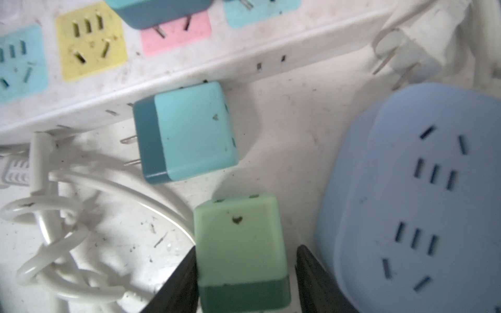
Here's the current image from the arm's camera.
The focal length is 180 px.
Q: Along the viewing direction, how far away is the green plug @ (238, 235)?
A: 0.074 metres
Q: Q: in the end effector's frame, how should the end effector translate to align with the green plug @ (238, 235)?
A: 0.004 metres to the left / 0.026 metres up
